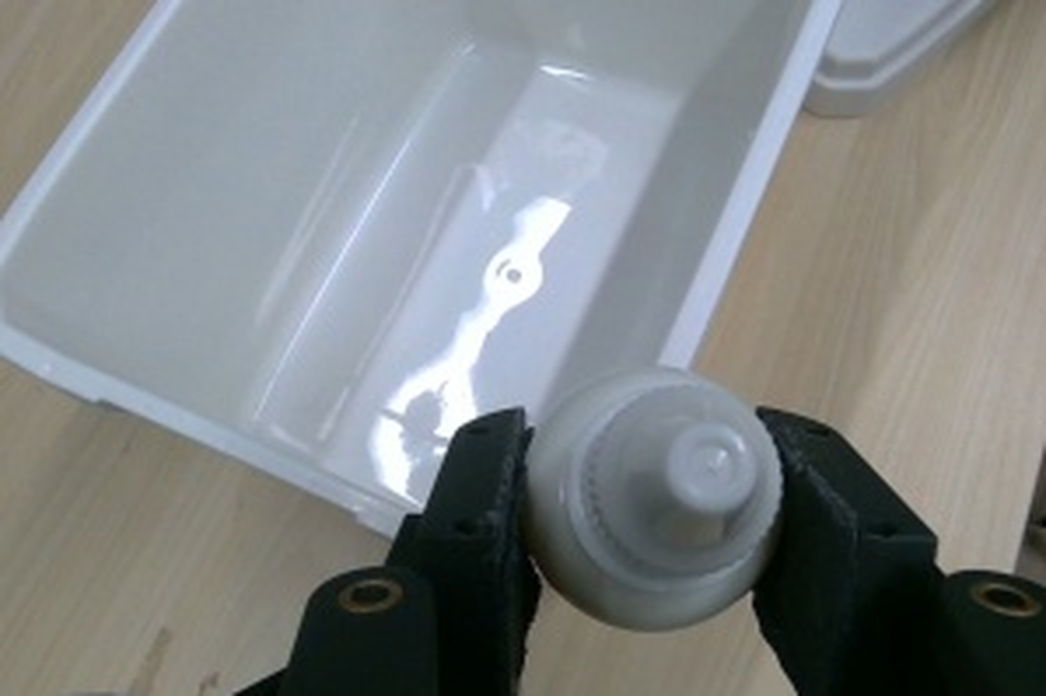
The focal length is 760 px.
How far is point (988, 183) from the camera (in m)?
0.325
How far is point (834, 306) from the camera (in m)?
0.313
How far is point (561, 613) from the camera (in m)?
0.284
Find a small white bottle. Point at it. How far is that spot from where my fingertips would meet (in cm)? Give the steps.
Where the fingertips would meet: at (642, 463), depth ≈ 11.2 cm
Small white bottle: at (652, 463), depth ≈ 7.7 cm
Forward = object depth - fingertip depth = 7.7 - 11.2 = -3.5 cm
Right of the fingertips ≈ -0.2 cm
Down from the fingertips ≈ -0.2 cm
Straight-line distance = √(forward² + right² + down²) = √((-3.5)² + (-0.2)² + (-0.2)²) = 3.5 cm
